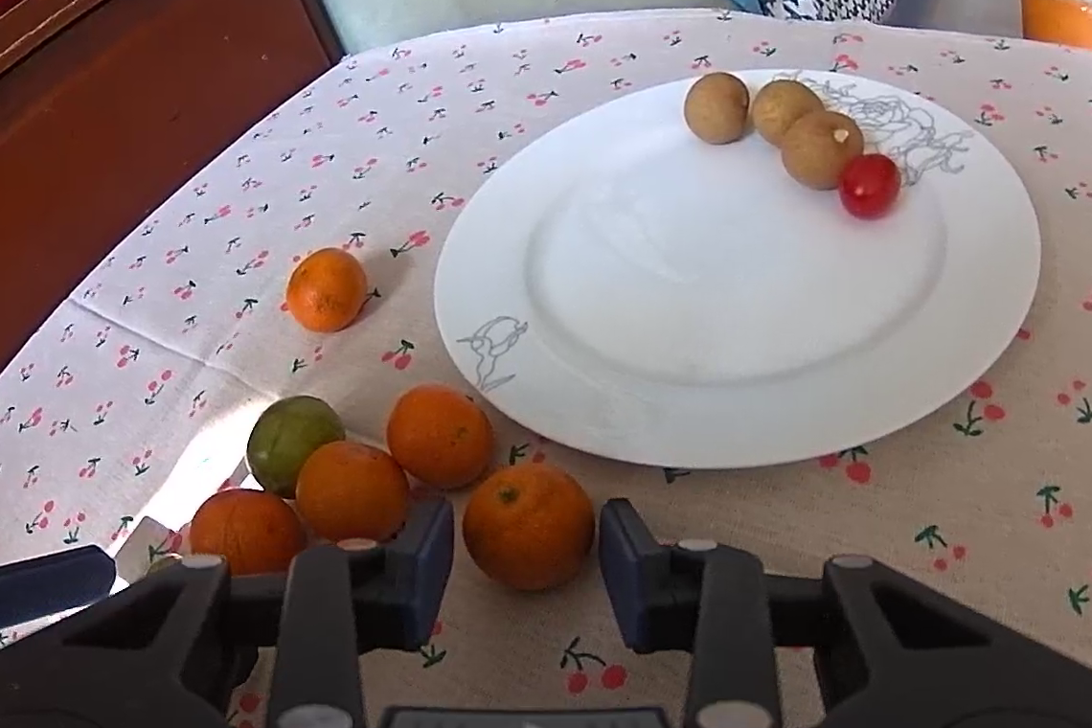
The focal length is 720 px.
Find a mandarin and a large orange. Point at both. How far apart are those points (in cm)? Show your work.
Mandarin: pixel (328, 287), depth ≈ 25.7 cm
Large orange: pixel (530, 525), depth ≈ 15.5 cm
Offset across the image ≈ 9.5 cm
Depth offset = 25.7 - 15.5 = 10.2 cm
Distance = √(offset across the image² + depth offset²) = √(9.5² + 10.2²) = 13.9 cm
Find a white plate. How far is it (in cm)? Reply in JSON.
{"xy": [641, 292], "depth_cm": 22.5}
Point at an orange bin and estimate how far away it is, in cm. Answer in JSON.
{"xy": [1057, 15], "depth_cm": 48.4}
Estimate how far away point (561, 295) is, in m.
0.235
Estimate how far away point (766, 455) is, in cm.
15.9
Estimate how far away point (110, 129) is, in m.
0.387
